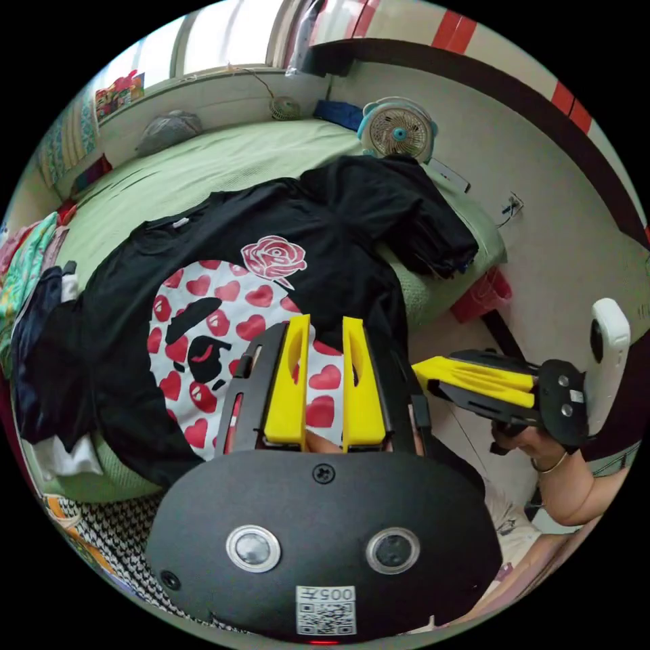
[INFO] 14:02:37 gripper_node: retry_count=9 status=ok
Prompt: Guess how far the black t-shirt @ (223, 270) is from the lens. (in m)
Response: 0.265

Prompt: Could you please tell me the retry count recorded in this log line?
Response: 9

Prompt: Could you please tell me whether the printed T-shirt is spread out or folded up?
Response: The printed T-shirt is spread out.

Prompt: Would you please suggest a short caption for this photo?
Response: Grippers beside a T-shirt on a bed

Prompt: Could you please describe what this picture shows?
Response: A fisheye view from a gripper with yellow jaws shows a black T-shirt with a heart-patterned print lying on a bed, with a second gripper held by a person on the right and a small fan in the background.

